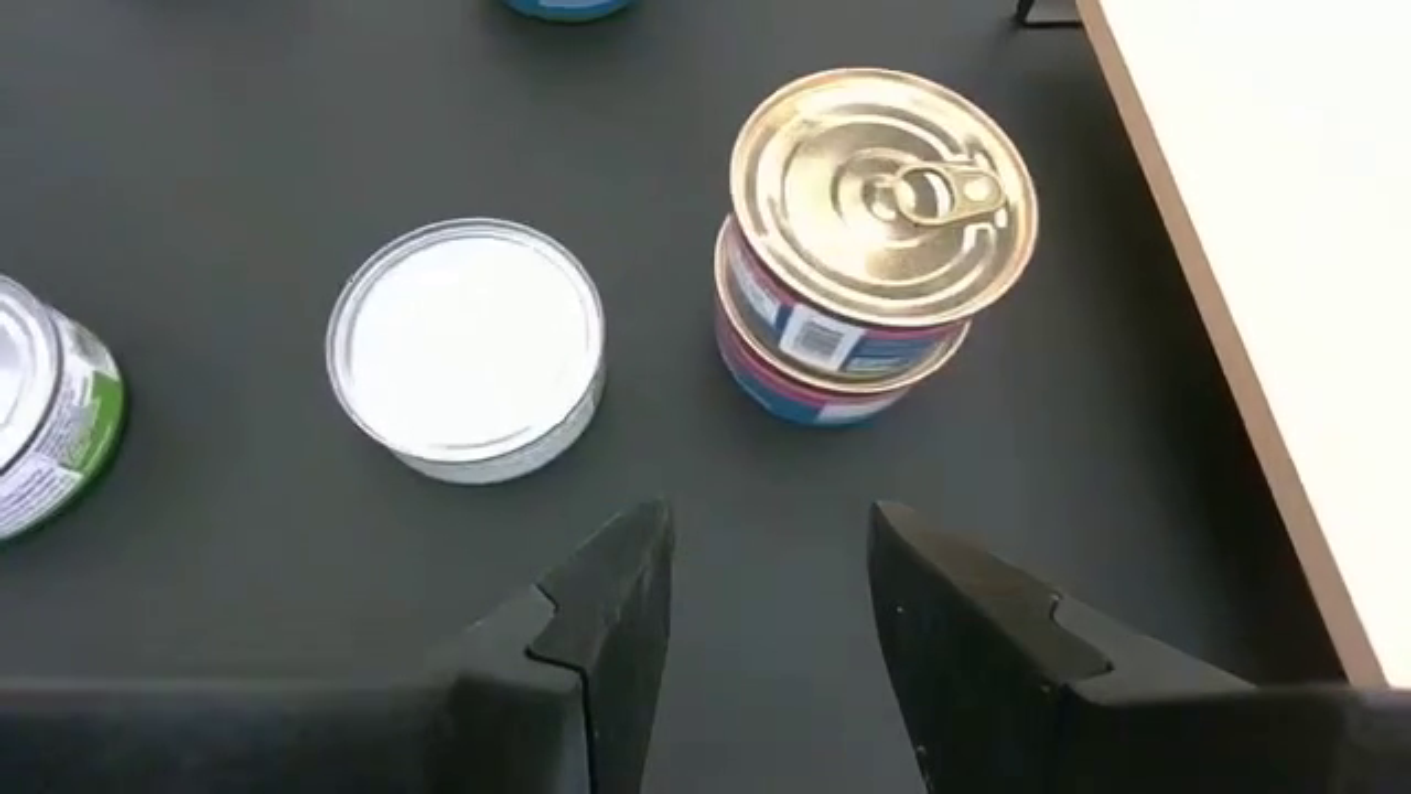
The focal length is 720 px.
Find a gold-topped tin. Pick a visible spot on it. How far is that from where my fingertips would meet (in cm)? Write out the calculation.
Where the fingertips would meet: at (775, 522), depth ~ 10.9 cm
Gold-topped tin: at (885, 199), depth ~ 19.9 cm
Forward = object depth - fingertip depth = 19.9 - 10.9 = 9.0 cm
Right of the fingertips ~ 3.9 cm
Down from the fingertips ~ -7.5 cm
Distance = sqrt(forward**2 + right**2 + down**2) = sqrt(9.0**2 + 3.9**2 + (-7.5)**2) = 12.3 cm
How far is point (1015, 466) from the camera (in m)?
0.259
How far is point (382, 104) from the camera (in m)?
0.295
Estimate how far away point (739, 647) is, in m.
0.227
